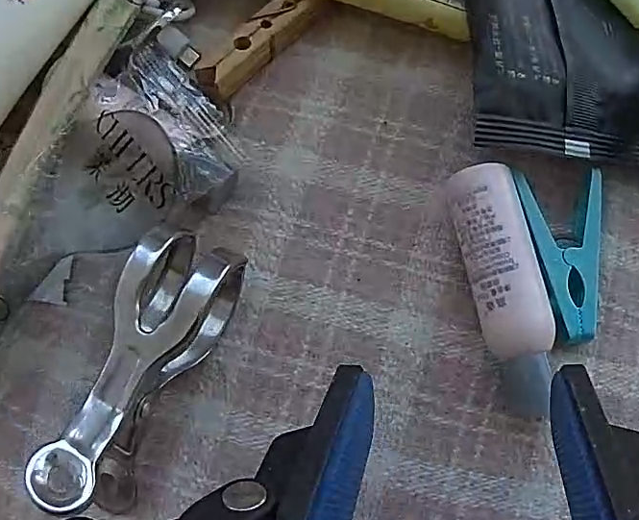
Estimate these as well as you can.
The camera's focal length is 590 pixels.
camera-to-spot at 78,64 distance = 6.3 in
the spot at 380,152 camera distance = 7.1 in
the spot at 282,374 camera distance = 6.4 in
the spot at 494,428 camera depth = 6.1 in
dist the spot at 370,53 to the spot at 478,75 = 1.9 in
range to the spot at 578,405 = 3.8 in
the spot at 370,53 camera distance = 7.6 in
